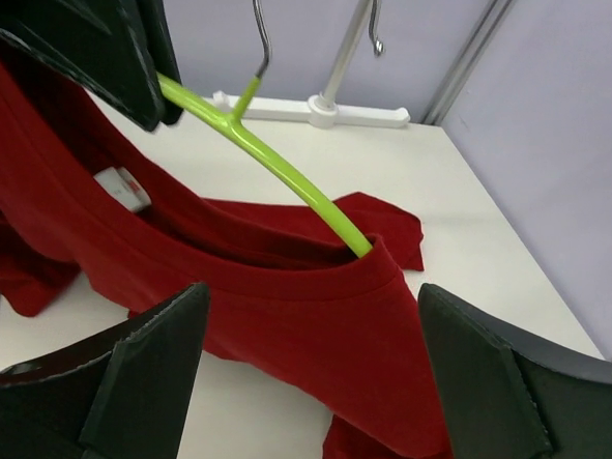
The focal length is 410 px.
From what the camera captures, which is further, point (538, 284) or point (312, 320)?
point (538, 284)

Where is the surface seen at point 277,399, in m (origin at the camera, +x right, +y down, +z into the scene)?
(-0.027, 0.159, 0.375)

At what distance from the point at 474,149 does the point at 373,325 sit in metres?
0.68

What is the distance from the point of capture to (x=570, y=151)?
0.59 meters

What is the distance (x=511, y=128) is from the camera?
69.3 centimetres

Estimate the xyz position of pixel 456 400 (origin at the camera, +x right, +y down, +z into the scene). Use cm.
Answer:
(4.2, 4.7, 10.9)

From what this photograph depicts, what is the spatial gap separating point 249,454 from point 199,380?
0.253 feet

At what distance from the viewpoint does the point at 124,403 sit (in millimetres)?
85

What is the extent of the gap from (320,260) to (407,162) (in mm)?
559

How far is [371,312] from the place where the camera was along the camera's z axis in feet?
0.62

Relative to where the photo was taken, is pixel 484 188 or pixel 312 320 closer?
pixel 312 320

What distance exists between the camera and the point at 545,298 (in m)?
0.58

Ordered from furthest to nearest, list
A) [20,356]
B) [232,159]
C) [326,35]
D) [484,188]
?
[484,188] > [326,35] > [232,159] > [20,356]

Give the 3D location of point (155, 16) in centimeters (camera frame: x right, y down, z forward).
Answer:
(-6.2, -8.8, 16.9)

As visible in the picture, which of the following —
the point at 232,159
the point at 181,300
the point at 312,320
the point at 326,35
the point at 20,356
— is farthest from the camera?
the point at 326,35

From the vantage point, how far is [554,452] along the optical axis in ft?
0.21

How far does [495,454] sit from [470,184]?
70.7 cm

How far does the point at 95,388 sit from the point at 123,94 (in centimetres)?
12.7

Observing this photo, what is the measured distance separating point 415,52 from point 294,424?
66.5 cm

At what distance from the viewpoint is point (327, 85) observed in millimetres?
665

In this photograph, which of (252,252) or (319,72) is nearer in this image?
(252,252)

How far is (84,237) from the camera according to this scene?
22.8 cm

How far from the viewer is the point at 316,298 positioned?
189mm
